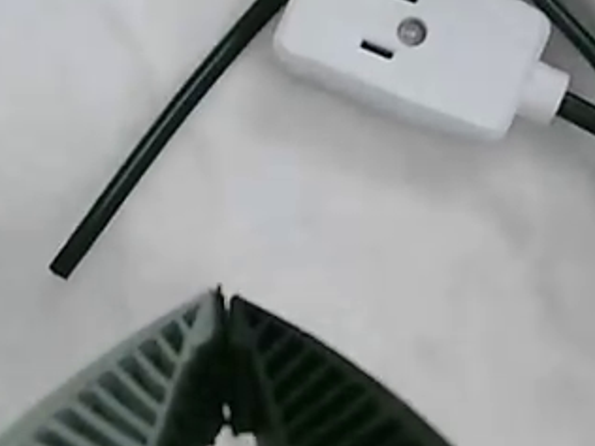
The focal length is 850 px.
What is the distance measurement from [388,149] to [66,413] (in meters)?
0.088

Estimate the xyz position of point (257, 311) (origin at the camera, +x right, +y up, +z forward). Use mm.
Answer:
(-6, -13, 132)

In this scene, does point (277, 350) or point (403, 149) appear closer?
point (277, 350)

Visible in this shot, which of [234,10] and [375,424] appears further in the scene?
[234,10]

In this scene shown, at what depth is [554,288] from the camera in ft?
0.562

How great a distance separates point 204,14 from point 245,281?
0.179 ft

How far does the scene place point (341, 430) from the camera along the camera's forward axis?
0.353ft

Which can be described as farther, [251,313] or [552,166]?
[552,166]

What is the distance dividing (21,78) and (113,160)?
2.6 centimetres

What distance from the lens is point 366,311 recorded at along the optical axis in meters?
0.174

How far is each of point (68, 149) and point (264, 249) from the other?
45 millimetres

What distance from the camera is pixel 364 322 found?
174 mm

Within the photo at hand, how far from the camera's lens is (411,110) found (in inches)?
6.27

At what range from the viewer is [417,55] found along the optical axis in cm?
15.6

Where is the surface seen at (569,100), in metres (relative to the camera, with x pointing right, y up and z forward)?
(0.051, 0.023, 0.161)

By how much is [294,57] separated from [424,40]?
24 mm

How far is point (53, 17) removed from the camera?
0.561ft

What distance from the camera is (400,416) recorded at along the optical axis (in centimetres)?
10.9

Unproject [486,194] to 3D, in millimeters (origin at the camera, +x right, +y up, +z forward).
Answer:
(37, 6, 170)

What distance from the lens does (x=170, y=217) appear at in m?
0.174

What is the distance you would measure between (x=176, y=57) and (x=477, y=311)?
3.09 inches
